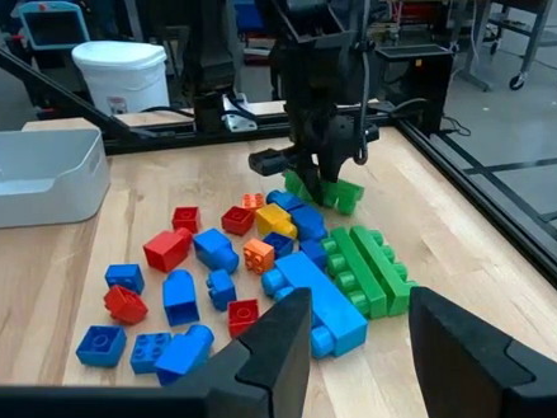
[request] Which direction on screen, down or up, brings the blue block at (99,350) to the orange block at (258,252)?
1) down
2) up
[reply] 2
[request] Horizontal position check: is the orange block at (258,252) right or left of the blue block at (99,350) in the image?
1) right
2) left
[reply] 1
